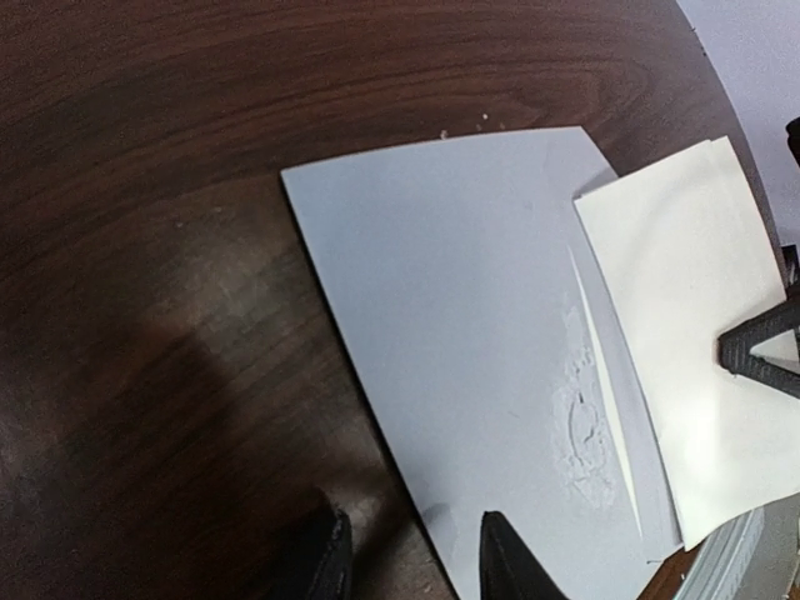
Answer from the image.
[request] Using only one horizontal arrow key, which one, left or right, walks a crosshair from the envelope seen at 475,363 onto the letter seen at 680,350?
[reply] right
[request] Scanning the image from right to left, is the letter seen at 680,350 passed before the envelope seen at 475,363?
[reply] yes
